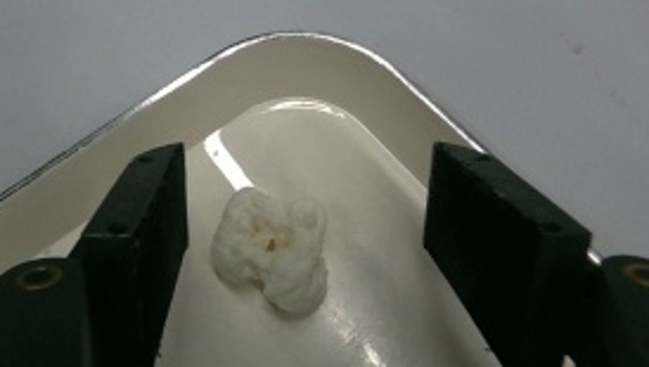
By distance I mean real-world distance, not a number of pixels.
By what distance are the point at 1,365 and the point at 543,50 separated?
5.64 inches

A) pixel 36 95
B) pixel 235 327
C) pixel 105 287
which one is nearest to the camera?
pixel 105 287

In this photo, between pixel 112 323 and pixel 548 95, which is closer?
pixel 112 323

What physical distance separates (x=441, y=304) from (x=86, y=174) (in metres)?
0.083

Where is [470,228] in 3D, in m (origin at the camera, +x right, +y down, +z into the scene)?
(0.022, 0.007, 0.085)

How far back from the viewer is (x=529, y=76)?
5.57 inches

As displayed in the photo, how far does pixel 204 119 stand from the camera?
124 millimetres

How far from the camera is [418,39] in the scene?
0.474 feet

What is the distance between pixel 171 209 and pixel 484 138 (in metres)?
0.083

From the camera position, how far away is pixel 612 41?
14.7cm

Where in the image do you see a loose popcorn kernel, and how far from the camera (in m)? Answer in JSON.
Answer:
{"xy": [271, 249], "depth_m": 0.107}

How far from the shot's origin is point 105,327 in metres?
0.066

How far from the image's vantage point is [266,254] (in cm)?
10.6

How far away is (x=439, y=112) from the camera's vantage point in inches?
4.40

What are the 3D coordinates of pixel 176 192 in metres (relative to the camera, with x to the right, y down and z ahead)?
(-0.026, 0.002, 0.090)

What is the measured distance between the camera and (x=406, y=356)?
0.112 m

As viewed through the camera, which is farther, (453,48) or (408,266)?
(453,48)

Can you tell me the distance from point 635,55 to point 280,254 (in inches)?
4.38
